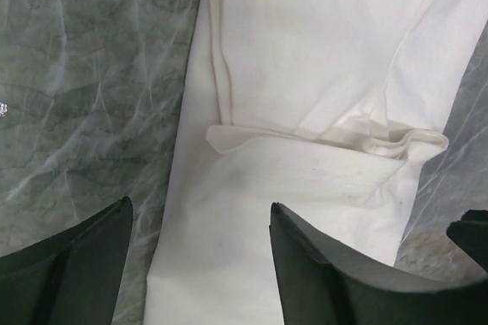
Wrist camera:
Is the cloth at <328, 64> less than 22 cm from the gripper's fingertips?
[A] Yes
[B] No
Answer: A
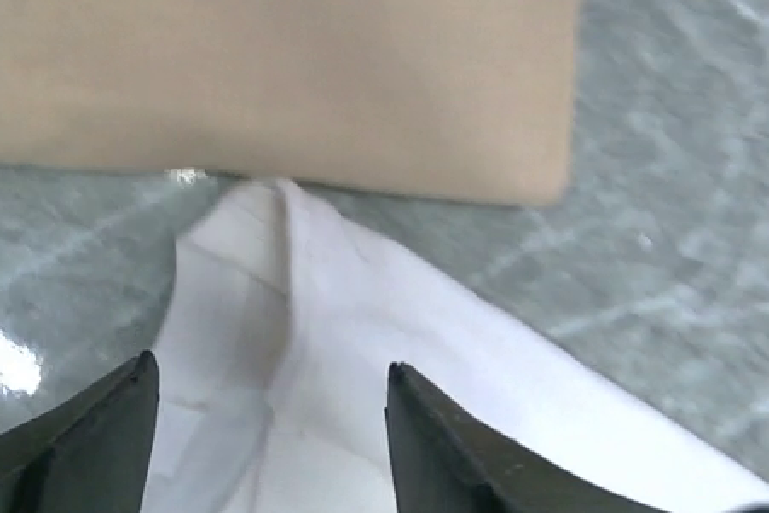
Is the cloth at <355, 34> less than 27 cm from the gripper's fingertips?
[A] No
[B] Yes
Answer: B
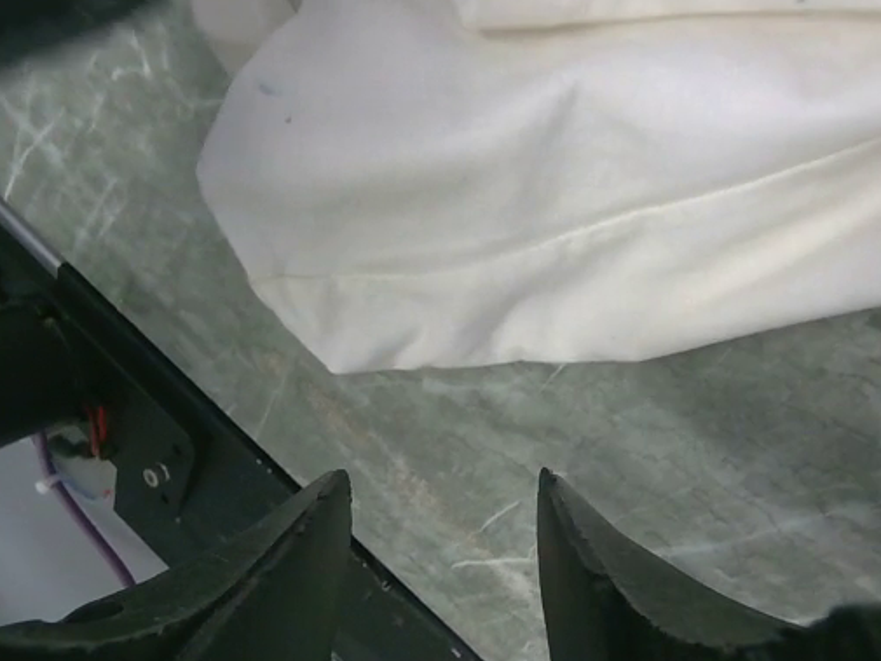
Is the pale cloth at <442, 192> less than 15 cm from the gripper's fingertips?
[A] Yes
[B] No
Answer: A
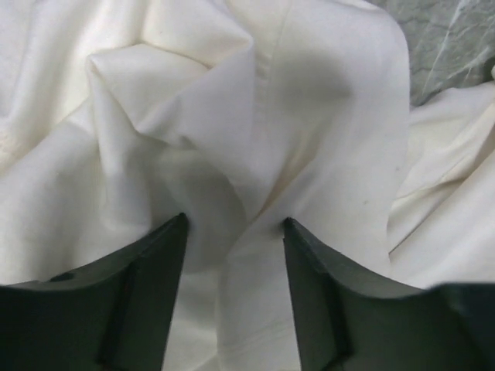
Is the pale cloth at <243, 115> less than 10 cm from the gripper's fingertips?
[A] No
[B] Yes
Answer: B
